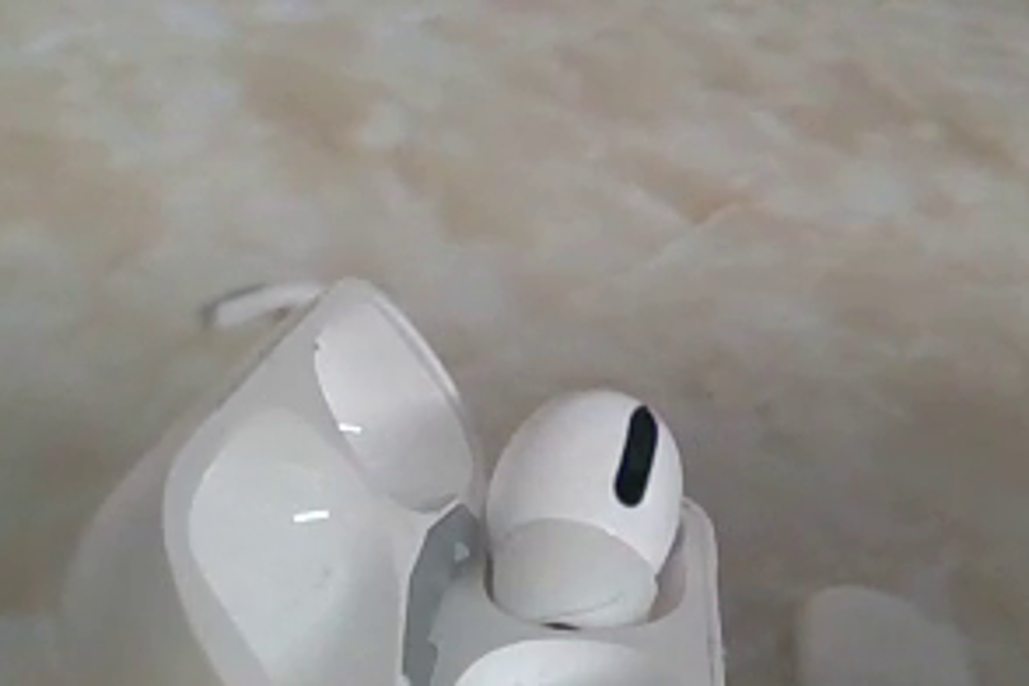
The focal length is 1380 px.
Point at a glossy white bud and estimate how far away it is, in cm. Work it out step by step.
Location: (586, 505)
Endpoints: (488, 507), (680, 507)
Apparent size = 680 - 488 = 192 px
Actual size ≈ 1.5 cm
Depth = focal length · actual size / apparent size = 1380 · 1.5 / 192 = 10.8 cm
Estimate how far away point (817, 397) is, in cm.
40.8
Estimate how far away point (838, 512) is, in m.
0.379
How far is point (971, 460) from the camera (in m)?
0.417
